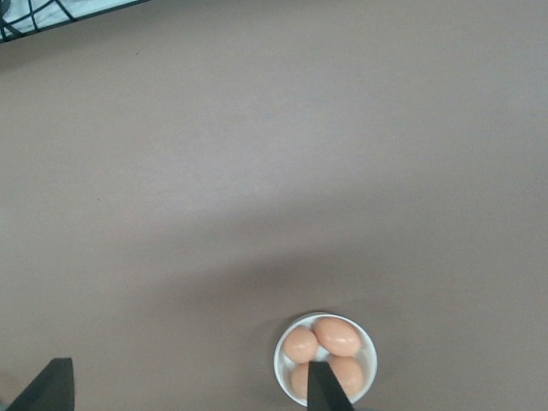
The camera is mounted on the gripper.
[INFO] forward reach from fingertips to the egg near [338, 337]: 29.6 centimetres
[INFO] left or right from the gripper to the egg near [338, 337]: Right
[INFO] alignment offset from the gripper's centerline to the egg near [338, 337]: Right 15.3 centimetres; down 10.9 centimetres
